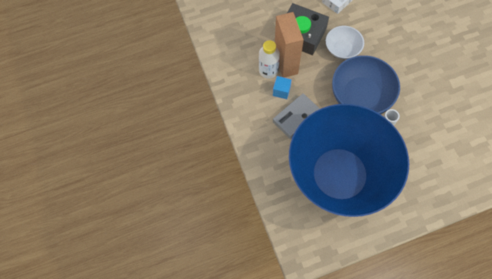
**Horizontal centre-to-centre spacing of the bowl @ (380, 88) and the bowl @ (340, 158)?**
8.7 inches

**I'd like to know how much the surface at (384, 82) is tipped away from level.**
37°

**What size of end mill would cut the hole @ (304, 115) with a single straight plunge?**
0.6 inches

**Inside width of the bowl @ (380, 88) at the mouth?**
6.0 inches

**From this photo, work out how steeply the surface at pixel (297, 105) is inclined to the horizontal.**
0°

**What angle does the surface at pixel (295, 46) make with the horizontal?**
90°

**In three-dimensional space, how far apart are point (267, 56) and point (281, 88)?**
3.4 inches

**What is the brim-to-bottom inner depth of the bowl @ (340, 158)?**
4.4 inches

